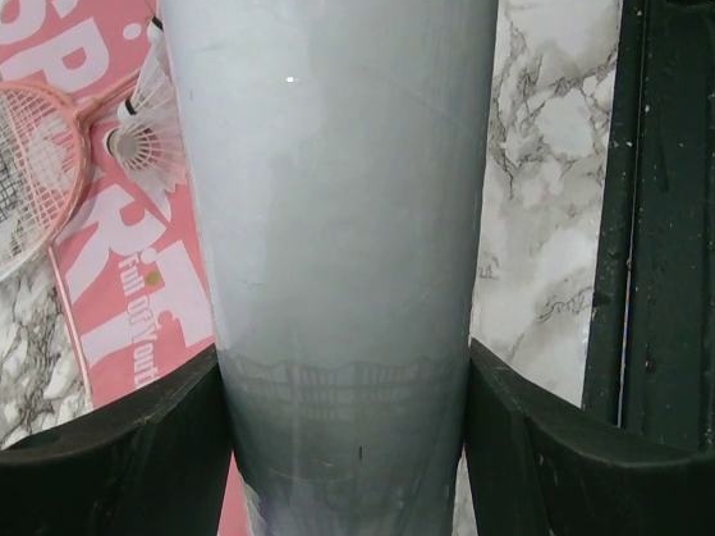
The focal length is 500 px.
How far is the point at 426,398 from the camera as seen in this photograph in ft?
0.34

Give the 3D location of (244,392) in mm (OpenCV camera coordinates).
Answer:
(-24, 26, 105)

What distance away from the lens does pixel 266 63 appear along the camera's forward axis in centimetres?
7.8

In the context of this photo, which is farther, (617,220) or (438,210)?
(617,220)

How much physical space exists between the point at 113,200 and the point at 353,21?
39.5 cm

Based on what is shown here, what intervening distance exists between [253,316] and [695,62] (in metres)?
0.41

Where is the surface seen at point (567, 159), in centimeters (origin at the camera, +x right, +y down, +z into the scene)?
(14.9, -7.7, 35.3)

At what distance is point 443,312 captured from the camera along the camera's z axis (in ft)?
0.32

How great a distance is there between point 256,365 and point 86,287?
34.9 cm

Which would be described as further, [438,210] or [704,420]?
[704,420]

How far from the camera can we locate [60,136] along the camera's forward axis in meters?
0.45

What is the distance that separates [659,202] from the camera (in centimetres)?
32.9

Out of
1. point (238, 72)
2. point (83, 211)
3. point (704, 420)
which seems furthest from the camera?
point (83, 211)

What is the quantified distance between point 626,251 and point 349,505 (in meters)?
0.29

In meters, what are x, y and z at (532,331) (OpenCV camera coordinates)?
(0.113, 0.041, 0.316)

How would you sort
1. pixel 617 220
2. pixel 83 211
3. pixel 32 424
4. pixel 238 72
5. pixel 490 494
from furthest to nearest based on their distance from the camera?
pixel 83 211
pixel 32 424
pixel 617 220
pixel 490 494
pixel 238 72

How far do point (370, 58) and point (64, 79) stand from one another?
0.51 m

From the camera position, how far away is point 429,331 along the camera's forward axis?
9.7cm

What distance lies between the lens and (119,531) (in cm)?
7.4

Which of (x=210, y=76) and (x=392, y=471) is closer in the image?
(x=210, y=76)

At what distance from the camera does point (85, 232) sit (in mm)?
410

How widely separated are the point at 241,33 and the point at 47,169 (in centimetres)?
44.4

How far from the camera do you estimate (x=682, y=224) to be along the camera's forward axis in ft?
1.05
